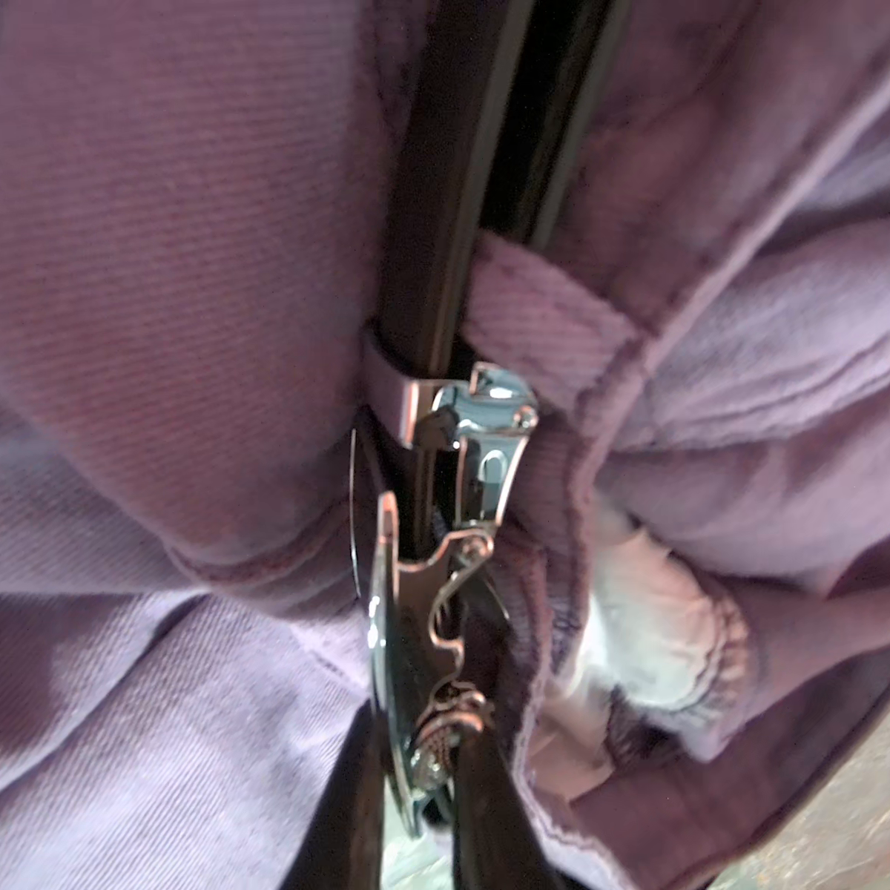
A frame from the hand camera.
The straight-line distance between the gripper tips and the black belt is 51 mm.
